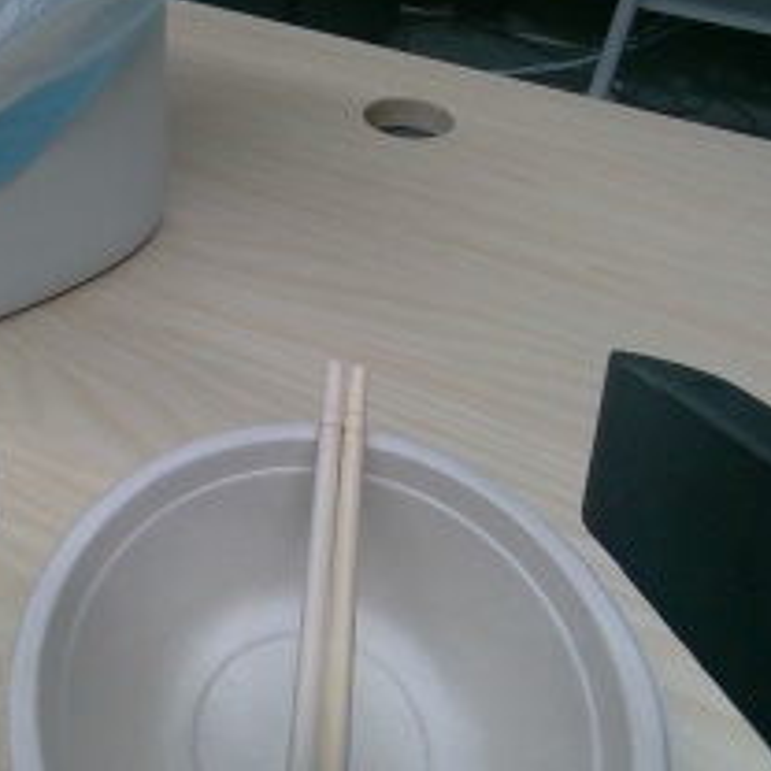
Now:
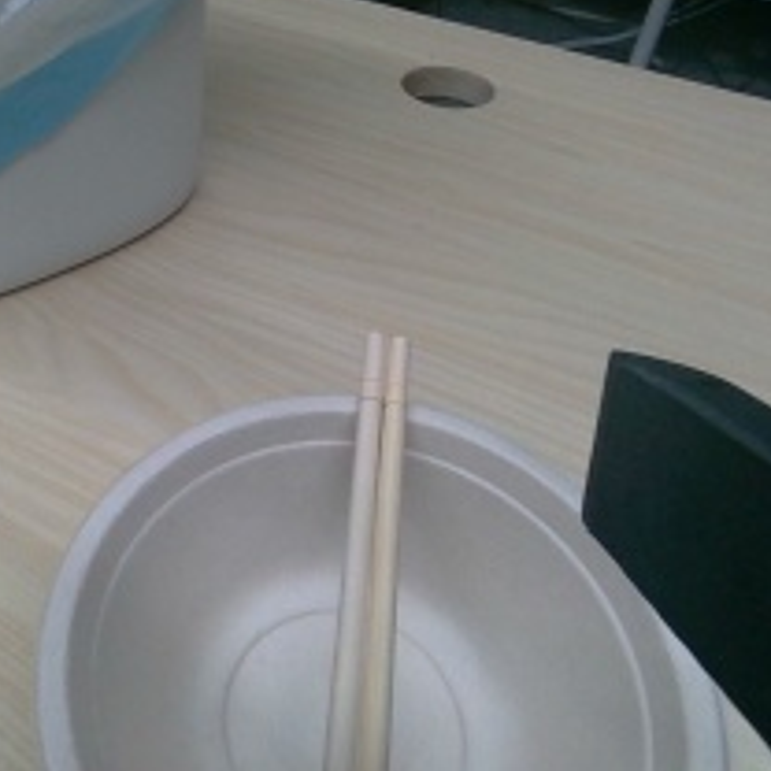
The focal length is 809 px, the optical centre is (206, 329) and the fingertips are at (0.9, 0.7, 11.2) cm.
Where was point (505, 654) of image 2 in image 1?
[465, 670]
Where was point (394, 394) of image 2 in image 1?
[353, 421]
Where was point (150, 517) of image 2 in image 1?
[119, 544]
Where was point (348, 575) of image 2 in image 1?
[309, 595]
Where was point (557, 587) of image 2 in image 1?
[513, 605]
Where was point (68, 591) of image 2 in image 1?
[38, 618]
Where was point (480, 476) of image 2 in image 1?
[437, 499]
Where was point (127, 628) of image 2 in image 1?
[97, 654]
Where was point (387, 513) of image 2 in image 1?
[346, 535]
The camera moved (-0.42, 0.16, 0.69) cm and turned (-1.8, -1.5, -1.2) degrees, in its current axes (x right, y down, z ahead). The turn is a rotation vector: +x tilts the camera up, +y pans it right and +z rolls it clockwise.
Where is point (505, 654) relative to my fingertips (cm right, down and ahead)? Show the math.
In image 1: (465, 670)
Lens distortion: small
Without the rotation = (465, 670) rotated by (1.8, 1.5, 1.2) degrees = (478, 649)
Shift in x = 478 − 505 = -27 px
Pixels from centre = 478 − 206 = 272 px
Depth = (focal length × move right − pixels from centre × move ahead) / shift = (809 × (-0.42) − 272 × 0.69) / (-27) = (-339.78 − 187.68) / (-27) = -527.46 / (-27) = 19.5 cm
Right of the camera = (x − centre x) × depth / focal length = (505 − 206) × 19.5 / 809 = 7.2 cm
Down from the camera = (y − centre y) × depth / focal length = (654 − 329) × 19.5 / 809 = 7.8 cm
Offset = (right, down, depth) − fingertips = (7.2, 7.8, 19.5) − (0.9, 0.7, 11.2) = (6.3, 7.1, 8.3) cm
Is that point where the fingertips would close? no
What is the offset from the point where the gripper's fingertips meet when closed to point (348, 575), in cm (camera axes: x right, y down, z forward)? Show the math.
In image 1: (309, 595)
Lens distortion: small
Without the rotation = (309, 595) rotated by (1.8, 1.5, 1.2) degrees = (324, 570)
Shift in x = 324 − 348 = -24 px
Pixels from centre = 324 − 206 = 118 px
Depth = (focal length × move right − pixels from centre × move ahead) / shift = (809 × (-0.42) − 118 × 0.69) / (-24) = (-339.78 − 81.42) / (-24) = -421.2 / (-24) = 17.6 cm
Right of the camera = (x − centre x) × depth / focal length = (348 − 206) × 17.6 / 809 = 3.1 cm
Down from the camera = (y − centre y) × depth / focal length = (575 − 329) × 17.6 / 809 = 5.4 cm
Offset = (right, down, depth) − fingertips = (3.1, 5.4, 17.6) − (0.9, 0.7, 11.2) = (2.2, 4.7, 6.4) cm
Is that point where the fingertips would close? no
